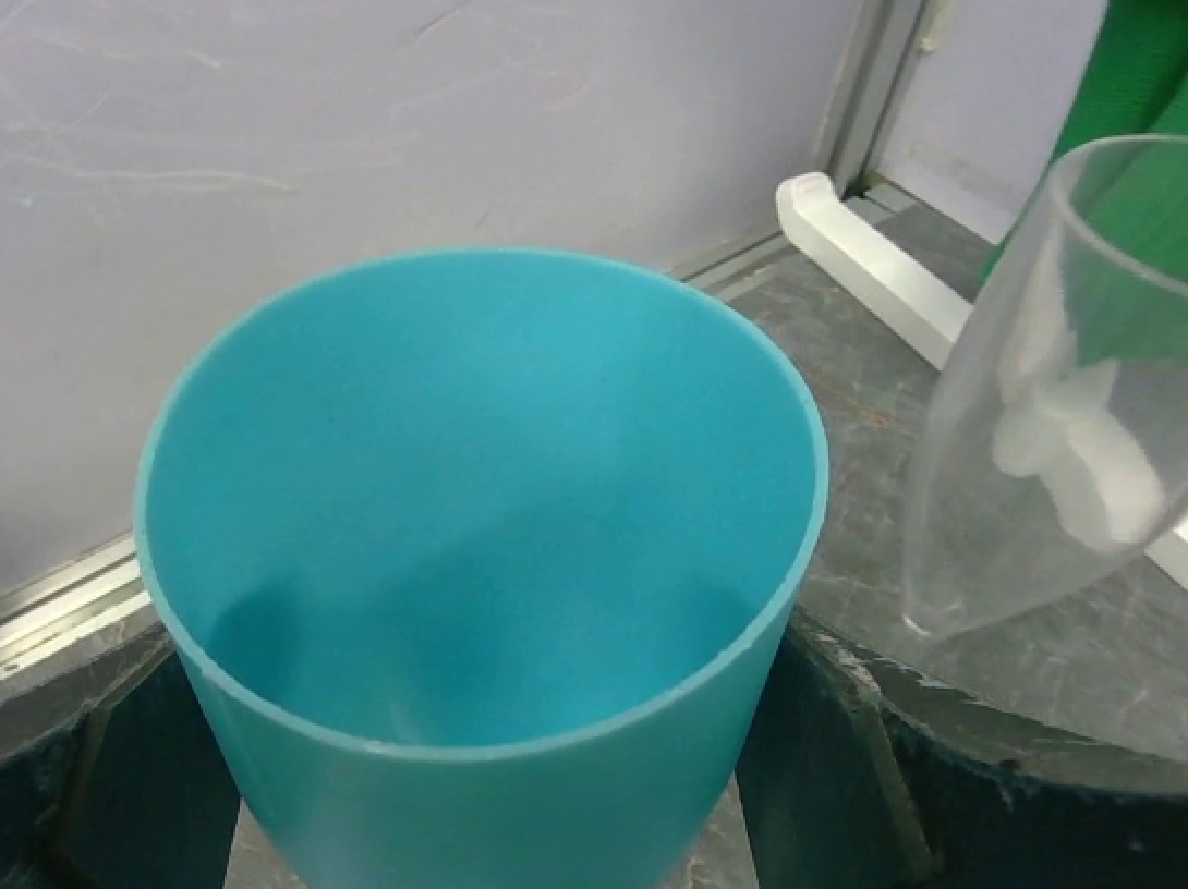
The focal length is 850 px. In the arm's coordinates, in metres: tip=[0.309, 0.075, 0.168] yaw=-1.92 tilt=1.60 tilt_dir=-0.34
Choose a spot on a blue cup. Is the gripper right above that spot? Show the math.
Blue cup: at (482, 506)
Where the gripper would land: (487, 628)
Offset right in the image ≈ -0.002 m
Offset up in the image ≈ 0.011 m
Image right, in the arm's axes = (cos(yaw), sin(yaw)) = (cos(-1.92), sin(-1.92)) = (-0.342, -0.940)
Image up, in the arm's axes = (-sin(yaw), cos(yaw)) = (0.940, -0.342)
Move = offset right × image right + offset up × image up = -0.002 × (-0.342, -0.940) + 0.011 × (0.940, -0.342) = (0.011, -0.002) m
New position = tip + move = (0.309, 0.075) + (0.011, -0.002) = (0.320, 0.073) m
Distance to move = √(0.011² + (-0.002)²) = 0.011 m
Lined up (within 0.02 m)? 0.011 < 0.02, so yes
